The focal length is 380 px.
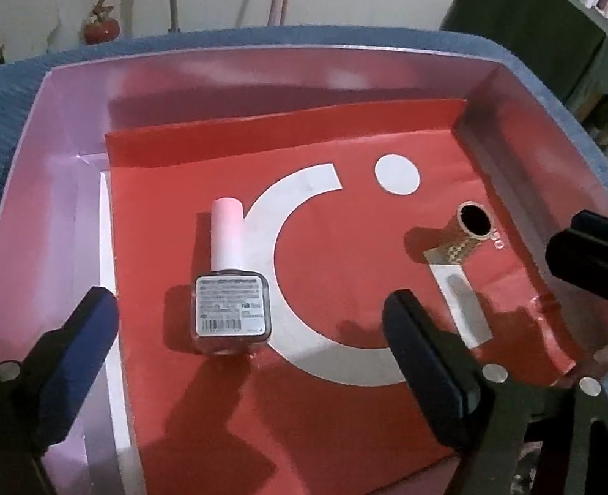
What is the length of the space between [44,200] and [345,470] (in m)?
0.187

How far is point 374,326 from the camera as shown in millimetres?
191

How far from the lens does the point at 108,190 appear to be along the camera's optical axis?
0.196m

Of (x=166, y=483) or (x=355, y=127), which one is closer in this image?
(x=166, y=483)

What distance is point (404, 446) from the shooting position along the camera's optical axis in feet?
0.528

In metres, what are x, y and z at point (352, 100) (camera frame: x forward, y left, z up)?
(0.235, -0.034, 0.096)

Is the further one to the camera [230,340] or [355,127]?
[355,127]

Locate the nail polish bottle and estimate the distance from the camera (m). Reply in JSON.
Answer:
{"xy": [230, 298], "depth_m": 0.162}

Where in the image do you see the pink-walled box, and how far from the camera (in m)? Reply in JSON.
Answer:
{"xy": [38, 193], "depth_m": 0.138}

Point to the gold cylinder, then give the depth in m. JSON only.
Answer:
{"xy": [466, 237], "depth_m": 0.198}

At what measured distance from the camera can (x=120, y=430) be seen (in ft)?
0.453

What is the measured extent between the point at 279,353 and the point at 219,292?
4.2 cm

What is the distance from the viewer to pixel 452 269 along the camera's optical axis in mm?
218

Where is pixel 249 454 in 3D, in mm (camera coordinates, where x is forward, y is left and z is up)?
(147, 20, -91)

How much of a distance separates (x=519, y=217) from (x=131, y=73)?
274 mm

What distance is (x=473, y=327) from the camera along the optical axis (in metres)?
0.200

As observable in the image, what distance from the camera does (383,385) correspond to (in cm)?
17.5

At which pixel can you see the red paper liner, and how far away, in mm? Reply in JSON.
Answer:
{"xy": [313, 413], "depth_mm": 162}

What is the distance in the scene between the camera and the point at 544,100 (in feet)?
1.228

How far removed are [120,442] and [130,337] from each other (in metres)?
0.051

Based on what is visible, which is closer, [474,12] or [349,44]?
[349,44]
